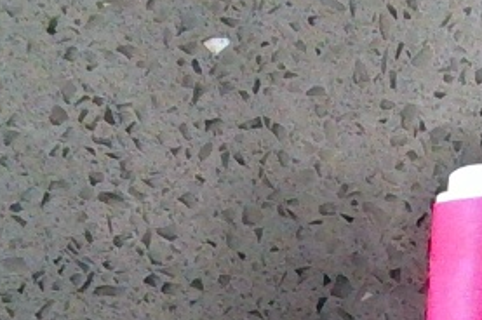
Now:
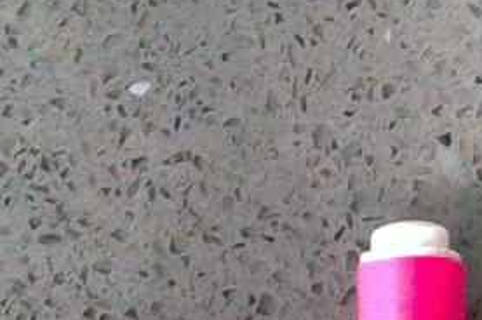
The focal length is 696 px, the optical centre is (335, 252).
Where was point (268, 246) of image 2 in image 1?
[347, 225]
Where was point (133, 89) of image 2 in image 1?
[209, 44]
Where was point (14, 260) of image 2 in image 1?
[71, 216]
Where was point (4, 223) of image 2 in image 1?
[60, 175]
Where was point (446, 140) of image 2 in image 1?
out of view
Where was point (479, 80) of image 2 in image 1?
out of view
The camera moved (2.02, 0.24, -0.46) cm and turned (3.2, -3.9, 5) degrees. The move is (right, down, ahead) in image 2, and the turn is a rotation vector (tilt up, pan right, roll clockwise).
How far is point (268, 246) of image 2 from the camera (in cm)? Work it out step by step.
Same point in image 1: (347, 225)
Lens distortion: small
Without the rotation = (347, 225) rotated by (-3.2, 3.9, -5) degrees = (394, 261)
Parallax in x = 394 - 268 = 126 px
Pixels from centre = 394 - 335 = 59 px
Depth = (focal length * move right - pixels from centre * move ahead) / parallax = (696 * 2.02 - 59 * (-0.46)) / 126 = (1405.92 - (-27.14)) / 126 = 1433.06 / 126 = 11.4 cm
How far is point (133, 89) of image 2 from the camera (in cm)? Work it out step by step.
Same point in image 1: (209, 44)
Lens distortion: small
Without the rotation = (209, 44) rotated by (-3.2, 3.9, -5) degrees = (243, 97)
Parallax in x = 243 - 133 = 110 px
Pixels from centre = 243 - 335 = -92 px
Depth = (focal length * move right - pixels from centre * move ahead) / parallax = (696 * 2.02 - (-92) * (-0.46)) / 110 = (1405.92 - 42.32) / 110 = 1363.6 / 110 = 12.4 cm
